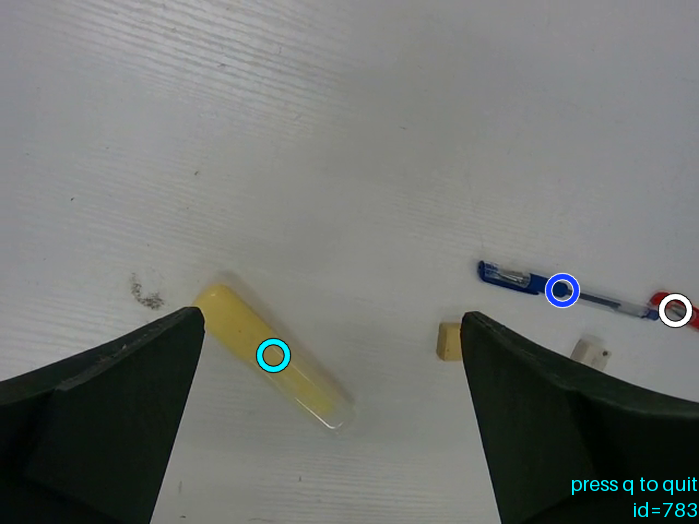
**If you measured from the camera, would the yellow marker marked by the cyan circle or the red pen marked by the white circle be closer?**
the yellow marker

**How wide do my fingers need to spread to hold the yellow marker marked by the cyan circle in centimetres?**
2 cm

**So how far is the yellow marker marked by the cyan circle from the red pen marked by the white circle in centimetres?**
29 cm

